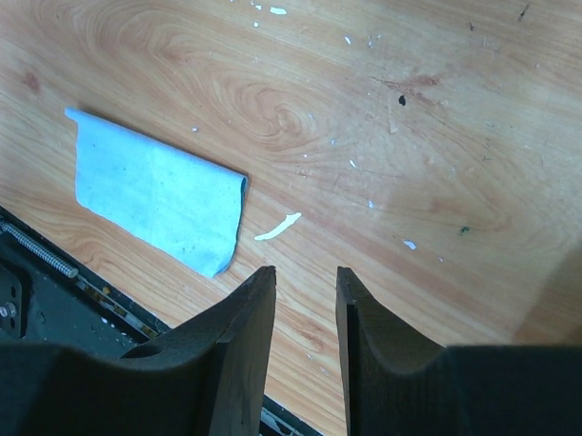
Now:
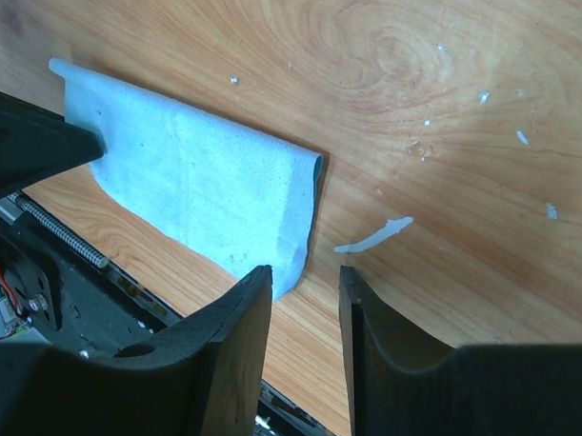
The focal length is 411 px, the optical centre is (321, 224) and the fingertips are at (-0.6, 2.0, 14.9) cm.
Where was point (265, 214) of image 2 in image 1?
[209, 216]
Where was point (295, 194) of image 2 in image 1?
[229, 202]
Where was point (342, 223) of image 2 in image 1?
[260, 219]
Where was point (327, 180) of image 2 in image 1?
[250, 191]
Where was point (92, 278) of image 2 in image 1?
[64, 285]
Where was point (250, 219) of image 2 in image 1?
[199, 220]
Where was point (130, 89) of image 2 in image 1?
[122, 130]
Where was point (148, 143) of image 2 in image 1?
[129, 168]
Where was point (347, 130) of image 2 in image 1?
[262, 160]
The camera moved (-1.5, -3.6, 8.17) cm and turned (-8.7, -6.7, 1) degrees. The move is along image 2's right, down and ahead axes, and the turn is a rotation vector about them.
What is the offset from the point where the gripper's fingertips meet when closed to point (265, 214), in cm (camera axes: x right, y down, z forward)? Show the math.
Match in image 1: (209, 216)
Lens distortion: small
Without the rotation = (209, 216) rotated by (8.7, 6.7, -1) degrees = (257, 155)
Parallax in y = 155 - 214 = -59 px
Pixels from centre = 155 - 224 = -69 px
Depth = (focal length * move down - pixels from centre * move ahead) / parallax = (411 * (-3.6) - (-69) * 8.17) / (-59) = (-1479.6 - (-563.73)) / (-59) = -915.87 / (-59) = 15.5 cm
Right of the camera = (x - centre x) * depth / focal length = (265 - 321) * 15.5 / 411 = -2.1 cm
Down from the camera = (y - centre y) * depth / focal length = (214 - 224) * 15.5 / 411 = -0.4 cm
Offset = (right, down, depth) - fingertips = (-2.1, -0.4, 15.5) - (-0.6, 2.0, 14.9) = (-1.5, -2.4, 0.6) cm
Would closing now pinch that exact spot? no
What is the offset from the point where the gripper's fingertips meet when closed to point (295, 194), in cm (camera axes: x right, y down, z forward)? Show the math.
Match in image 1: (229, 202)
Lens distortion: small
Without the rotation = (229, 202) rotated by (8.7, 6.7, -1) degrees = (276, 141)
Parallax in y = 141 - 194 = -53 px
Pixels from centre = 141 - 224 = -83 px
Depth = (focal length * move down - pixels from centre * move ahead) / parallax = (411 * (-3.6) - (-83) * 8.17) / (-53) = (-1479.6 - (-678.11)) / (-53) = -801.49 / (-53) = 15.1 cm
Right of the camera = (x - centre x) * depth / focal length = (295 - 321) * 15.1 / 411 = -1.0 cm
Down from the camera = (y - centre y) * depth / focal length = (194 - 224) * 15.1 / 411 = -1.1 cm
Offset = (right, down, depth) - fingertips = (-1.0, -1.1, 15.1) - (-0.6, 2.0, 14.9) = (-0.4, -3.1, 0.2) cm
Would closing now pinch that exact spot? no
